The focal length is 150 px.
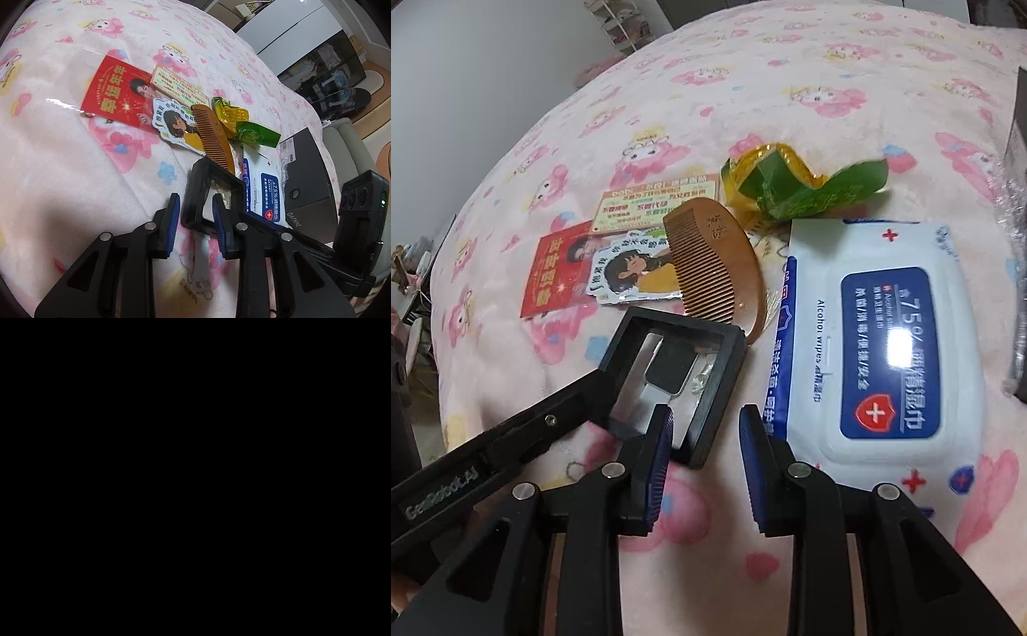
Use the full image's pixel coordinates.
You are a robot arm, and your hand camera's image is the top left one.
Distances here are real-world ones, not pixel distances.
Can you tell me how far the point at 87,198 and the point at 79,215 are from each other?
0.012 metres

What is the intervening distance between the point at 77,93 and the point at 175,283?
17.3 centimetres

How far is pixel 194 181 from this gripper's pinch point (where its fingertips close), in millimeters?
15

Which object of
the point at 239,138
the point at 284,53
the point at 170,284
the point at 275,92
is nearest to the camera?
the point at 170,284

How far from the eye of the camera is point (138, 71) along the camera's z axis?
152 millimetres

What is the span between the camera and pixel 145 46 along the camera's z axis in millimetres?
181

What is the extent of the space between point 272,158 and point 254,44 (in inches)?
73.93

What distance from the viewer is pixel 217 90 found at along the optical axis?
0.850 feet

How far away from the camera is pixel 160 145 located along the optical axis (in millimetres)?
139

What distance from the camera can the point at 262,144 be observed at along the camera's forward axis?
0.202 metres

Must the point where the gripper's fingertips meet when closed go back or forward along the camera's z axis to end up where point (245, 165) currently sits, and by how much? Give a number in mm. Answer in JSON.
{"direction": "forward", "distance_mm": 75}

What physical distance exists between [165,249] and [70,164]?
0.249 feet

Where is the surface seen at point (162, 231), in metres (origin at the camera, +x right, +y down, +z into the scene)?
(-0.018, 0.040, 0.075)

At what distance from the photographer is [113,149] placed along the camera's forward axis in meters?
0.105

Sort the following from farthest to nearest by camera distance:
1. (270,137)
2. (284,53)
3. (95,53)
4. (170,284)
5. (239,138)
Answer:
1. (284,53)
2. (239,138)
3. (270,137)
4. (95,53)
5. (170,284)

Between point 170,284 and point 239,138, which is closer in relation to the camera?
point 170,284

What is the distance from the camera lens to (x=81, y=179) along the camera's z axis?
0.073 m

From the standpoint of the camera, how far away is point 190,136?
6.74 inches

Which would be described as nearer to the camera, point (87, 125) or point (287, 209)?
point (87, 125)

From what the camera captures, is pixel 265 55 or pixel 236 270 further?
pixel 265 55

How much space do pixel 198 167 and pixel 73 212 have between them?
0.359 ft

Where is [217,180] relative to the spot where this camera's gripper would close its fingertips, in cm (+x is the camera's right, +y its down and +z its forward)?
(2.5, -1.2, 2.7)

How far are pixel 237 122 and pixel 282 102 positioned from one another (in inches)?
29.74

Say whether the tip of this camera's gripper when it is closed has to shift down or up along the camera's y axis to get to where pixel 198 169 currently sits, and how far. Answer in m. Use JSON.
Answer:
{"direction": "up", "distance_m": 0.026}

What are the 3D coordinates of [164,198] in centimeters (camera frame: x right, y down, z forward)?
(-2.4, 3.2, 11.7)

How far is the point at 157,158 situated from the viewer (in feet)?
0.428

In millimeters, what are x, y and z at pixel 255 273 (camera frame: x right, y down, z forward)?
(25, 46, 44)
